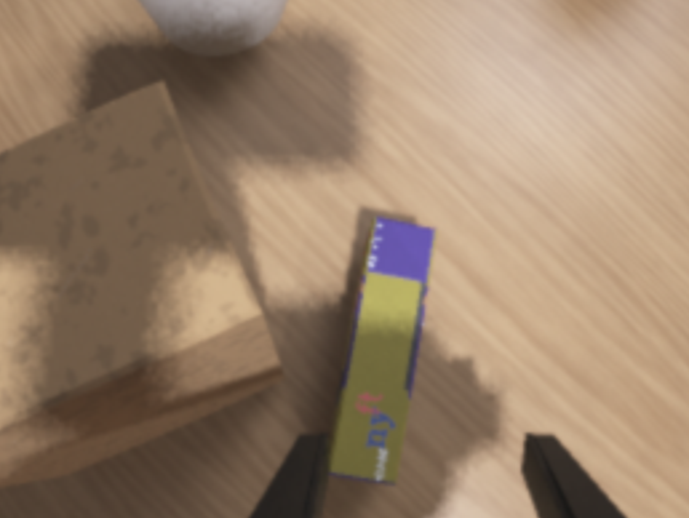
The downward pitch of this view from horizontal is 75 deg.
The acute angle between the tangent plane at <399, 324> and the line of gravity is 90 deg.
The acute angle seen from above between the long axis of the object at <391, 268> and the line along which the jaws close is 81 deg.
